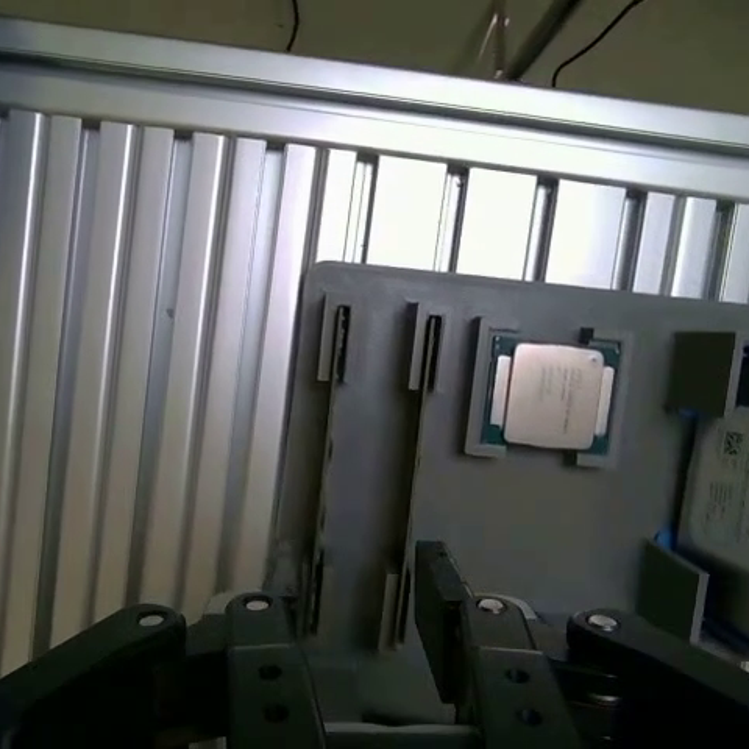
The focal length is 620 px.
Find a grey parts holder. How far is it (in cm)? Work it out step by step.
Pixel: (548, 529)
Edges: (286, 448), (680, 491)
Size in pixels = sqrt((680 - 286)^2 + (491 - 448)^2) = 396 px
Real size: about 17.4 cm
Depth = focal length * real size / size in pixels = 620 * 17.4 / 396 = 27.2 cm
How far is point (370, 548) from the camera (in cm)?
26.8
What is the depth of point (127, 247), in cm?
26.8
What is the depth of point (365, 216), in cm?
26.8
